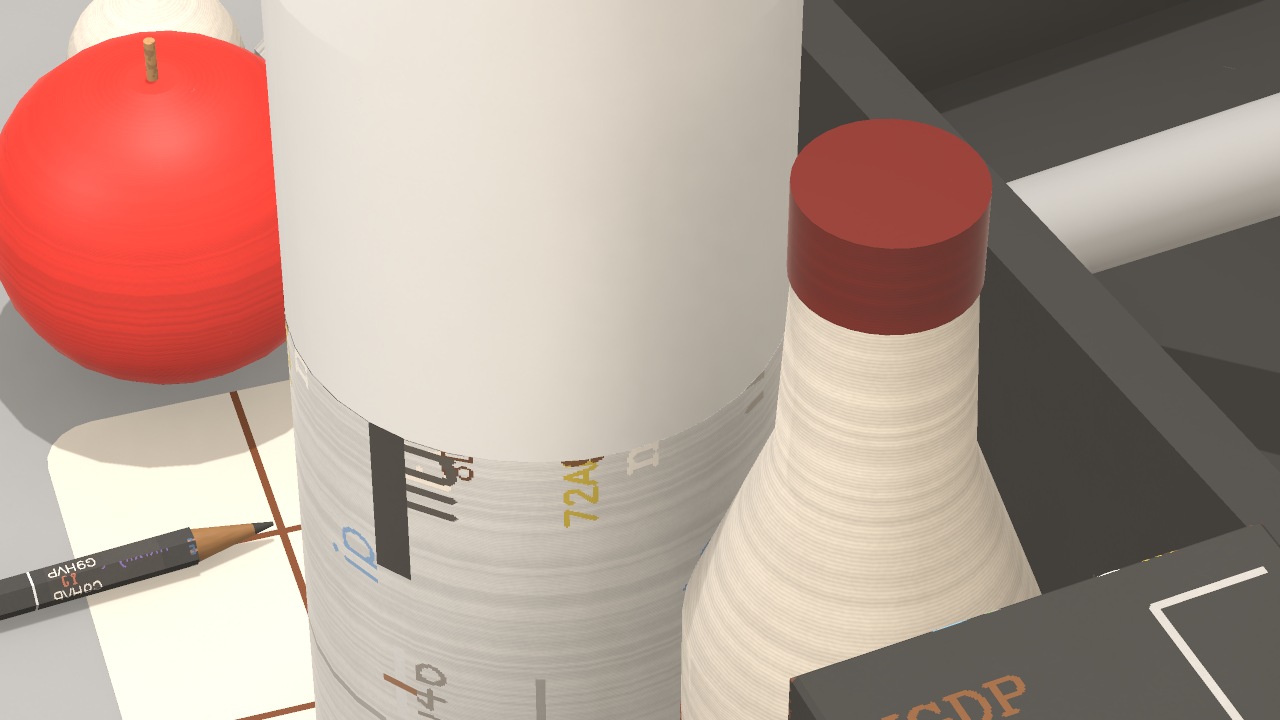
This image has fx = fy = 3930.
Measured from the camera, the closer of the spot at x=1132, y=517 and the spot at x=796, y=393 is the spot at x=796, y=393.
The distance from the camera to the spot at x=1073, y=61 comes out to 97.2 cm.
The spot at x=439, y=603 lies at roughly 67.5 cm from the camera.
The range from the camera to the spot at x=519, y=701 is 68.7 cm.
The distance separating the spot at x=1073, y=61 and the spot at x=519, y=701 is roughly 34.0 cm.
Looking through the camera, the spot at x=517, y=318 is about 62.6 cm away.
